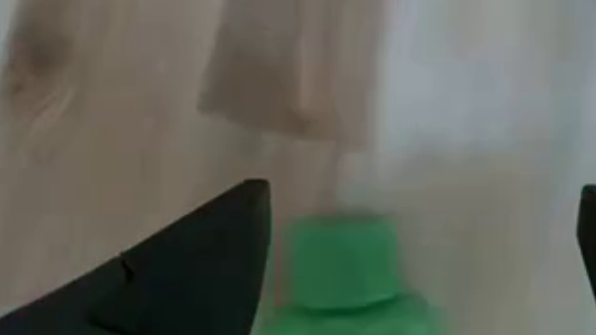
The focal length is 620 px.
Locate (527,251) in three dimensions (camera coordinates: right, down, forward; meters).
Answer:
(0.054, 0.020, 0.144)

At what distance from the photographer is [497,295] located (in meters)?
0.145

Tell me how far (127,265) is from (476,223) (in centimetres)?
9.0

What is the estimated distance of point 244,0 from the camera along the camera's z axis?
139 millimetres

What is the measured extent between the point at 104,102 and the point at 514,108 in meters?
0.092

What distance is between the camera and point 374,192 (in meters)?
0.143

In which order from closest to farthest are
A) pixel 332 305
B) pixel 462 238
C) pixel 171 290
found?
pixel 171 290
pixel 332 305
pixel 462 238

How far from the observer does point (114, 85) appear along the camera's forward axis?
0.141 m

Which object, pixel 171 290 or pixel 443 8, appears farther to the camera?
pixel 443 8

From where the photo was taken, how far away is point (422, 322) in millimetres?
121

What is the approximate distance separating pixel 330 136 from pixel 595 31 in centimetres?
6.8

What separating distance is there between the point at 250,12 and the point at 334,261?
58 millimetres

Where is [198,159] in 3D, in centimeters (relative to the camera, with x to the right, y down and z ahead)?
(-2.2, -0.2, 14.2)

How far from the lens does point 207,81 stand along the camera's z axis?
14.0cm

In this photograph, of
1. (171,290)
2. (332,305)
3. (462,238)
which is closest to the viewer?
(171,290)

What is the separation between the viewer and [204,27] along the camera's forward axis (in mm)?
139

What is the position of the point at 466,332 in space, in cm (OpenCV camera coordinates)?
(3.9, 3.8, 14.5)

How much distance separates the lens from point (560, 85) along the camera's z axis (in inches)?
5.51

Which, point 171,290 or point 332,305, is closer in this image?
point 171,290

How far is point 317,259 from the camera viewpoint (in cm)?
12.6

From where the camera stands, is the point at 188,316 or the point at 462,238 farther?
the point at 462,238

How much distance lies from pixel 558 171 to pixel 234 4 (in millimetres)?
84
